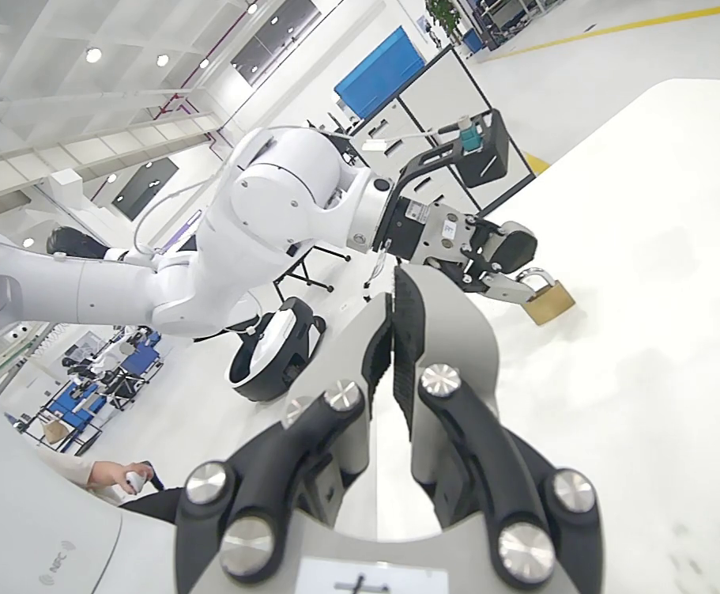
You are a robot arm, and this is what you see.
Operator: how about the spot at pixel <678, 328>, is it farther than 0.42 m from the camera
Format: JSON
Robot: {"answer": false}
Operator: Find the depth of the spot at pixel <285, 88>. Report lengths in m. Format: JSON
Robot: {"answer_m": 6.40}
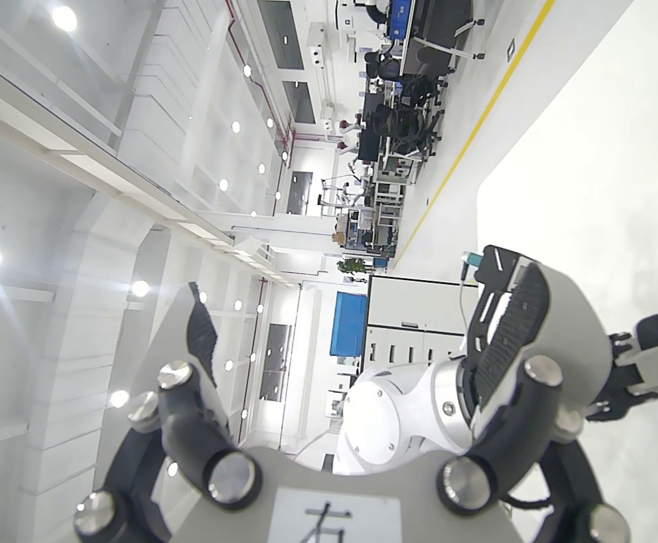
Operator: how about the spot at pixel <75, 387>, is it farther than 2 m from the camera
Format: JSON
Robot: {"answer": true}
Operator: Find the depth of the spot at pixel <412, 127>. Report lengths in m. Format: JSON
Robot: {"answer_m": 4.93}
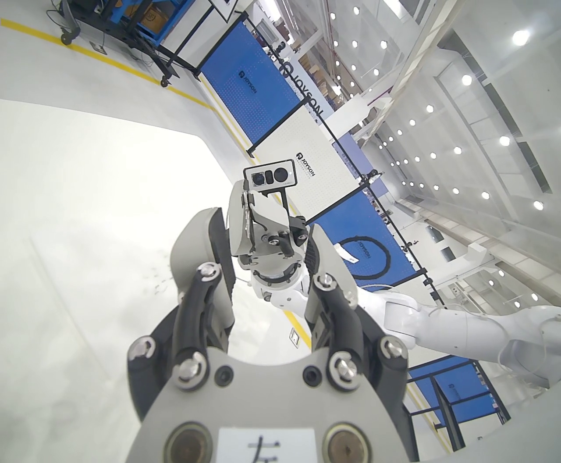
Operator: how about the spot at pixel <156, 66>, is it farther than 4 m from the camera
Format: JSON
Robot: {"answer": false}
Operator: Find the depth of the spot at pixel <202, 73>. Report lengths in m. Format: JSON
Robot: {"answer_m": 3.07}
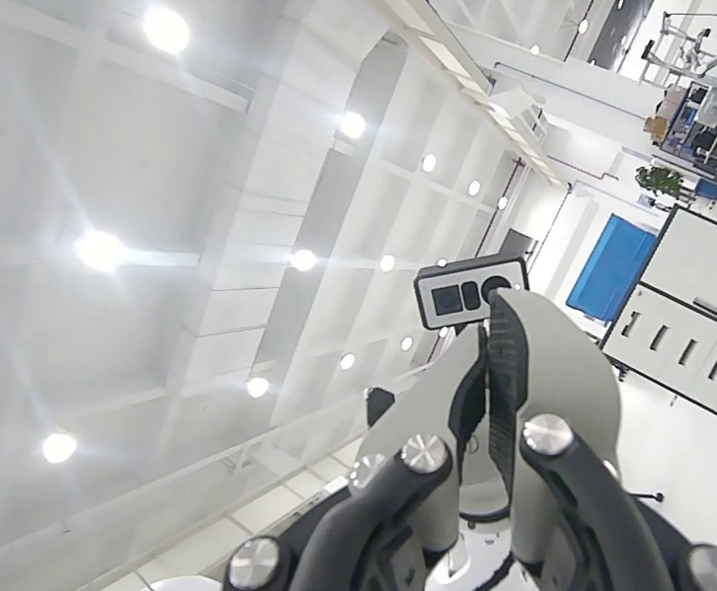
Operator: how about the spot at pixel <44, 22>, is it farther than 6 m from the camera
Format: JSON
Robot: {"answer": false}
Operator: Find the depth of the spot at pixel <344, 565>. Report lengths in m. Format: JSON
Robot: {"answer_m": 0.07}
